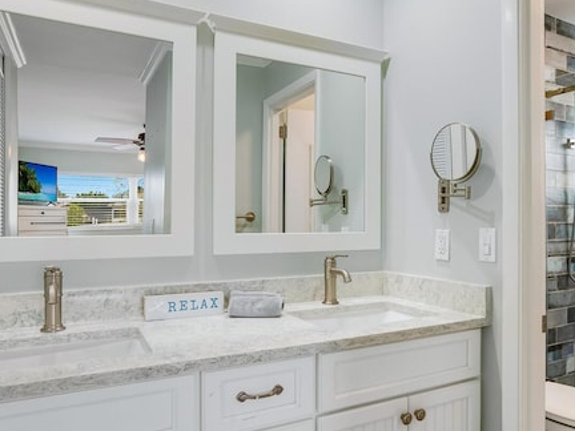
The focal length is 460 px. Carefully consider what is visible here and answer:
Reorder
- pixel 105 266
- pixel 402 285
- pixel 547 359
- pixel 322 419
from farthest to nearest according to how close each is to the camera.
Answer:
pixel 547 359
pixel 402 285
pixel 105 266
pixel 322 419

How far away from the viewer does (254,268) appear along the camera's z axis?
1.89 m

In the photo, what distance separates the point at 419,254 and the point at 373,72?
867 mm

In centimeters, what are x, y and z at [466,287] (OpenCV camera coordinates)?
(66, 27, 165)

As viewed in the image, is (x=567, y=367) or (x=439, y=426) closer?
(x=439, y=426)

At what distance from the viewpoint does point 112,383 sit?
111 cm

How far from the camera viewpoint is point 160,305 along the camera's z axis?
1.66 metres

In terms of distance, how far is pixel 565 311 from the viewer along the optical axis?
2.47 m

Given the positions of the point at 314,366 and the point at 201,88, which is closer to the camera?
the point at 314,366

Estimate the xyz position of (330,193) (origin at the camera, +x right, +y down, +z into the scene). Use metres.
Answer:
(0.20, -0.10, 2.03)

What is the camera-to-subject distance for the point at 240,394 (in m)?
1.24

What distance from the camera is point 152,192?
5.63 ft

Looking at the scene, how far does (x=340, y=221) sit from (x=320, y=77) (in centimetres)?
63

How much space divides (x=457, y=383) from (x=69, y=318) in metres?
1.34

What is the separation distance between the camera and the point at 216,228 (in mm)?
1795

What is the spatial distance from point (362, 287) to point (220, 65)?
1.11 m

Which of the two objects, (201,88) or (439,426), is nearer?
(439,426)

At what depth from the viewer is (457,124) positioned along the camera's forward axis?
1687 millimetres

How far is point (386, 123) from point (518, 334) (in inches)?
43.6

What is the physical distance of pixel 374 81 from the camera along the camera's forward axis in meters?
2.12

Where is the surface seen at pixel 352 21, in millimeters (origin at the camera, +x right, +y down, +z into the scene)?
(298, -880, 2100)

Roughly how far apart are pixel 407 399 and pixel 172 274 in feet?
3.11

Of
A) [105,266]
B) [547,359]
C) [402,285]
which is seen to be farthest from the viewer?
[547,359]
